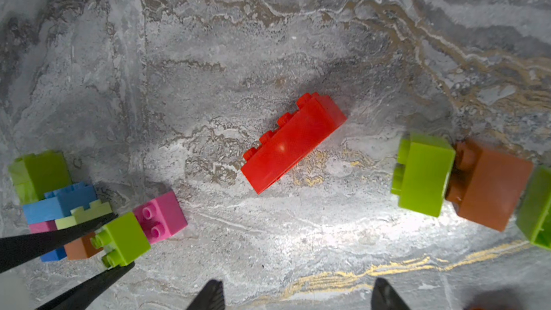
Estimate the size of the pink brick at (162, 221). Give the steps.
Actual size ≈ 3.1 cm
Edges: (152, 200), (170, 236)
Size in the image = √((170 - 152)² + (236 - 200)²) = 40 px
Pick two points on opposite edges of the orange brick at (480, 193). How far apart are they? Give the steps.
Actual size ≈ 3.2 cm
Edges: (470, 220), (496, 151)
Size in the image = √((496 - 470)² + (220 - 151)²) = 74 px
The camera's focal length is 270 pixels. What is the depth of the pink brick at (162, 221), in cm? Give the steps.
Depth = focal length · actual size / size in the image = 270 · 3.1 / 40 = 20.9 cm
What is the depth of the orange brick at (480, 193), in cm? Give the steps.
Depth = focal length · actual size / size in the image = 270 · 3.2 / 74 = 11.7 cm
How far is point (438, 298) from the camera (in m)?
0.17
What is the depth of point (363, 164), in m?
0.17
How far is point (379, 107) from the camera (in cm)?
16.0
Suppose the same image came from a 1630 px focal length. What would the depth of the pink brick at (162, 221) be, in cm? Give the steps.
Depth = focal length · actual size / size in the image = 1630 · 3.1 / 40 = 126.3 cm
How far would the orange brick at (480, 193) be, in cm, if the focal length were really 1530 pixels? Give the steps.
Depth = focal length · actual size / size in the image = 1530 · 3.2 / 74 = 66.2 cm
